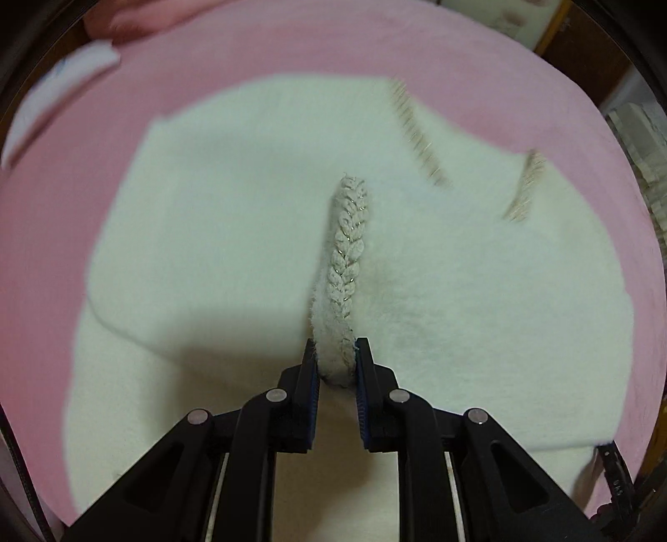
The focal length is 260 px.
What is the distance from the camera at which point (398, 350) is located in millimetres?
147

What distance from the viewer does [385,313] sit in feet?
0.495

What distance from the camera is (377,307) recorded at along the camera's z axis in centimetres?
15.1
